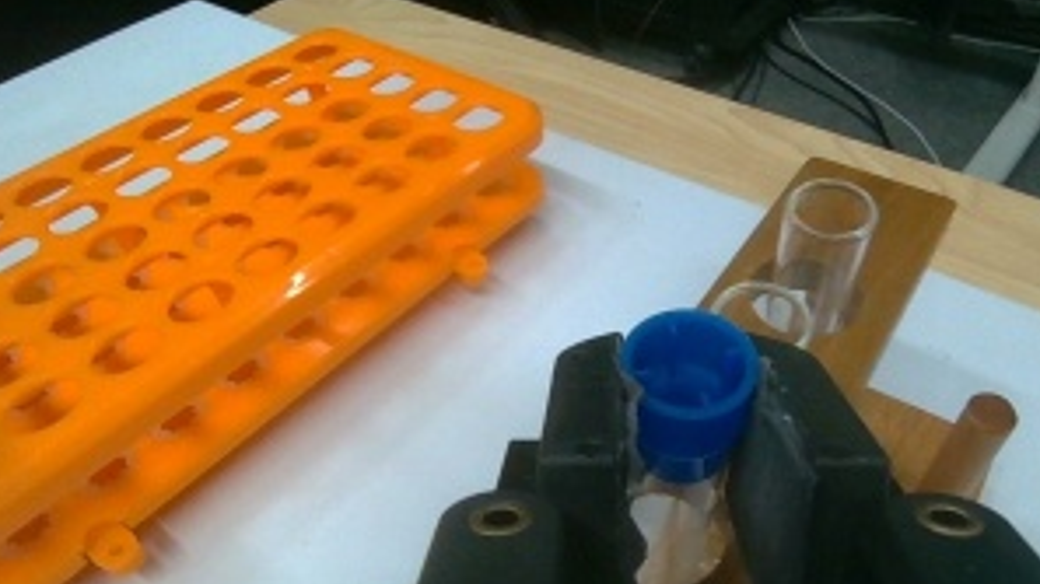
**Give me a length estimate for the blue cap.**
0.019 metres

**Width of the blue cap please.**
0.012 metres

